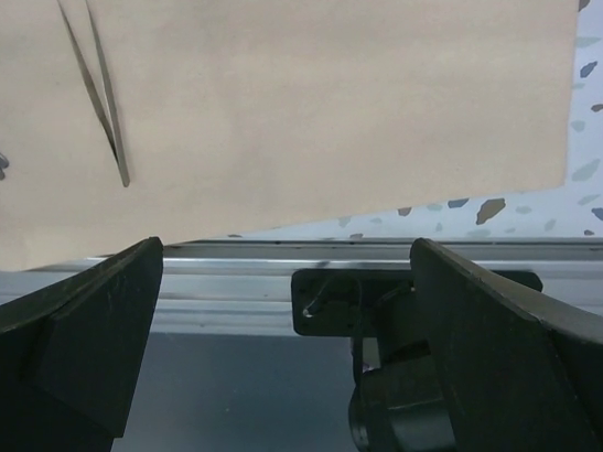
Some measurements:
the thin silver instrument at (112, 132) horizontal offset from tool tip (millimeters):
left by 123
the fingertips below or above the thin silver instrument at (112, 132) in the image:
below
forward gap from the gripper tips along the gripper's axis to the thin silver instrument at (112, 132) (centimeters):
14.6
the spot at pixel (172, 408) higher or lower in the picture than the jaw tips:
lower
